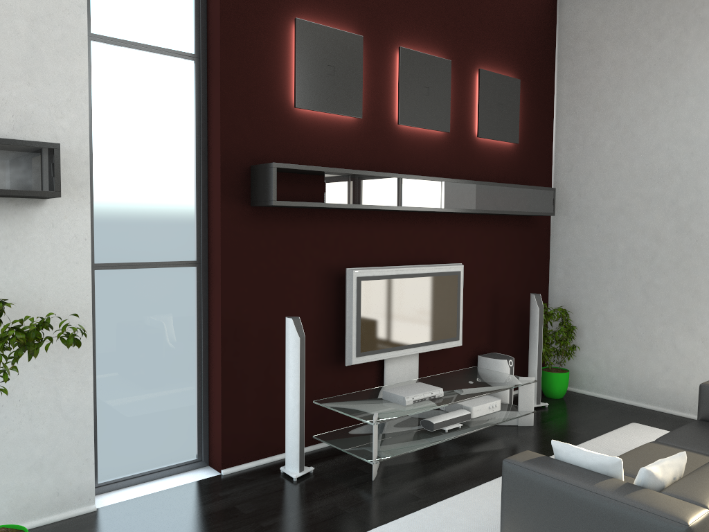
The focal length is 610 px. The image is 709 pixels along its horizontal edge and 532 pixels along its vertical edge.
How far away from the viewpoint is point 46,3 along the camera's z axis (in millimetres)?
3625

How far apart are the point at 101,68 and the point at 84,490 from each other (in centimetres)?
274

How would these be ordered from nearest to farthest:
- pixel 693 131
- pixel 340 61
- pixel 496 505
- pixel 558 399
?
pixel 496 505
pixel 340 61
pixel 693 131
pixel 558 399

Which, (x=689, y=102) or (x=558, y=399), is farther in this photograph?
(x=558, y=399)

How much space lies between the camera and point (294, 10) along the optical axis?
4737 mm

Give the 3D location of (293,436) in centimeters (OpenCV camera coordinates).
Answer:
(-45, 125, 450)

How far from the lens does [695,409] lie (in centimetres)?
600

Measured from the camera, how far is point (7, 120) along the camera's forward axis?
11.6ft

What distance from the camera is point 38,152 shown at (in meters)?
3.37

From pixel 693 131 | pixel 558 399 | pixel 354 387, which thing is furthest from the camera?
pixel 558 399

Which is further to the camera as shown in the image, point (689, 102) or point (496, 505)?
point (689, 102)

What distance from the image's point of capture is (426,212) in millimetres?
5744

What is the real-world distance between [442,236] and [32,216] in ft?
11.8

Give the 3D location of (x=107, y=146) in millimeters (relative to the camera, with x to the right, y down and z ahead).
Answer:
(-1649, -798, 4102)

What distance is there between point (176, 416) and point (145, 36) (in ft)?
8.88

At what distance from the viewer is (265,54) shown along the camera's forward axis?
15.1 ft

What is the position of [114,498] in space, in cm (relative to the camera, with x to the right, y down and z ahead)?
(-161, 156, 412)

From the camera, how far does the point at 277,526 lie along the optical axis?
12.3 ft

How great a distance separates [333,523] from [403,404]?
49.9 inches

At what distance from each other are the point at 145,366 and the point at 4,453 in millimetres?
1013

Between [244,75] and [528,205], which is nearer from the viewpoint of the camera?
[244,75]

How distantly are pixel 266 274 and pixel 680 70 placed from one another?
14.9ft

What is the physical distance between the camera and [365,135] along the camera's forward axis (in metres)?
5.27
